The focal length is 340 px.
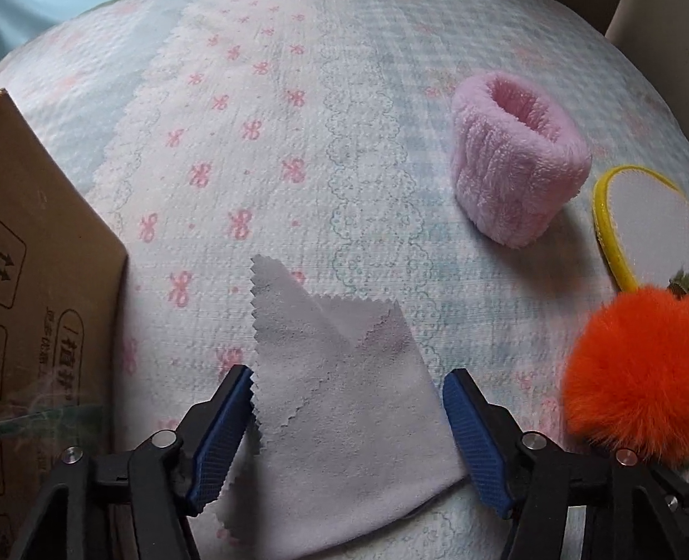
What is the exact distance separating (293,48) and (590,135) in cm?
21.7

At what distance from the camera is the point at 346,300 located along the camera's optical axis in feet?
0.416

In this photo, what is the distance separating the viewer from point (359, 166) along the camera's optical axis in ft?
0.511

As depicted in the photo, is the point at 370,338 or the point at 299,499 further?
the point at 370,338

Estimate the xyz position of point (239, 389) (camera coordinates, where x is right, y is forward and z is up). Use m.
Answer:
(-0.033, 0.099, -0.034)

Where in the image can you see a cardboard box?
(0, 312)

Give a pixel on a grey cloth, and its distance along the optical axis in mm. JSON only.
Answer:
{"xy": [345, 418], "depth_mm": 104}

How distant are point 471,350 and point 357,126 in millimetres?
124

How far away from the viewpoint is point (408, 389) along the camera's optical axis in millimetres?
111

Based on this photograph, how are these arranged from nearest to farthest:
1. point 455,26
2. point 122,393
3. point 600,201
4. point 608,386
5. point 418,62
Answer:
point 608,386, point 122,393, point 600,201, point 418,62, point 455,26

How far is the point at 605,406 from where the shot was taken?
85 mm

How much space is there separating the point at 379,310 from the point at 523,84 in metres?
0.119

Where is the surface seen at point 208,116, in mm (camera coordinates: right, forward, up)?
(-80, 174, 96)

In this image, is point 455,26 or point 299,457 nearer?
point 299,457

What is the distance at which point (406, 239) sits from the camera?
0.139 meters

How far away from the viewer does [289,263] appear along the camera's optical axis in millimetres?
134

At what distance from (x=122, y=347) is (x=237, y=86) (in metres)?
0.165

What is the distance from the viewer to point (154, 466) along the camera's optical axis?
62 millimetres

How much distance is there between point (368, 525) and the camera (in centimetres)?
9.1
